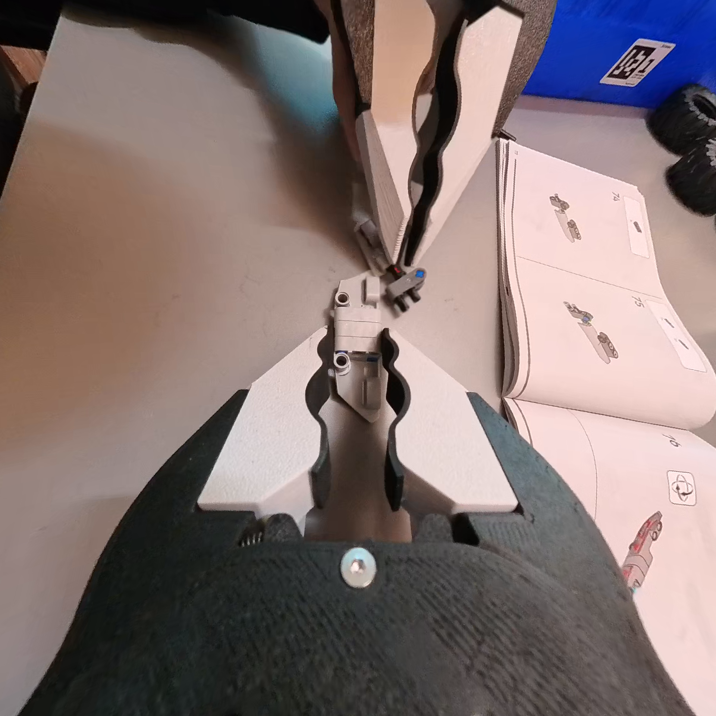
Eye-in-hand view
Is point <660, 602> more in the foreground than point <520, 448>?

Nope

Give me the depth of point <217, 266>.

154 mm

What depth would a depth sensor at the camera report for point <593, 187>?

233 mm

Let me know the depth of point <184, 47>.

190 mm

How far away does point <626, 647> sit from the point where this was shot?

45 mm

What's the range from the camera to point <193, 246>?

155 mm

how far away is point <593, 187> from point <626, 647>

295 mm

